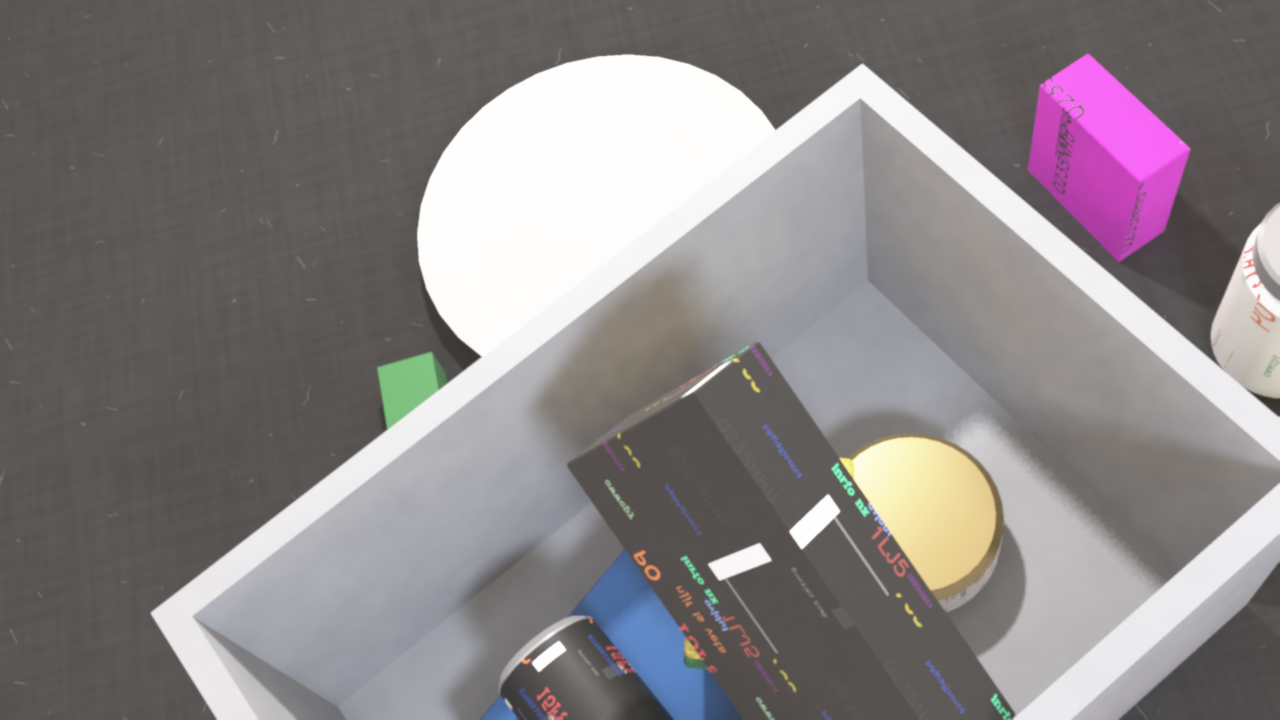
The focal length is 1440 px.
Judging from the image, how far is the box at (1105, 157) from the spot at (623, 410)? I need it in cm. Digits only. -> 26.8
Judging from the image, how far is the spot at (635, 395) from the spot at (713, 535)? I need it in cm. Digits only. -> 17.9
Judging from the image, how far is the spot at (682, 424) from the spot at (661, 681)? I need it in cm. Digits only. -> 19.8
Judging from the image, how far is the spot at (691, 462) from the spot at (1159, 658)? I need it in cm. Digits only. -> 21.1
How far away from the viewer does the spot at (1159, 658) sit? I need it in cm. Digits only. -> 56.7
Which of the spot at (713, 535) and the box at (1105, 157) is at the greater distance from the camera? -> box at (1105, 157)
